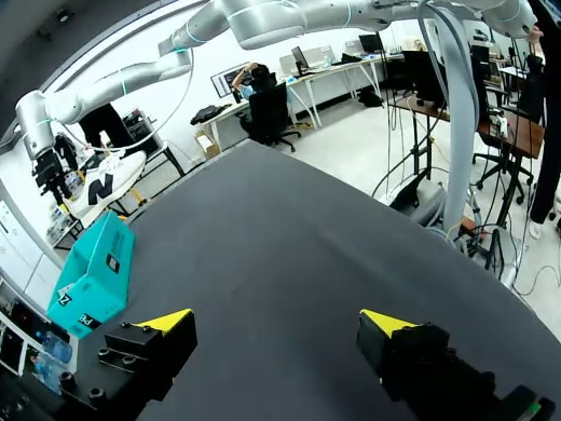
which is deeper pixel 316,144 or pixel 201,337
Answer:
Pixel 316,144.
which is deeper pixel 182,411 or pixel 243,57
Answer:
Pixel 243,57.
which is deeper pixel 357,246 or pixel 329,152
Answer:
Pixel 329,152.
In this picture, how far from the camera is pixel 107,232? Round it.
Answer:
61 cm.
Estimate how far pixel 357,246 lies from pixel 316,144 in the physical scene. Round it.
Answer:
245 cm.
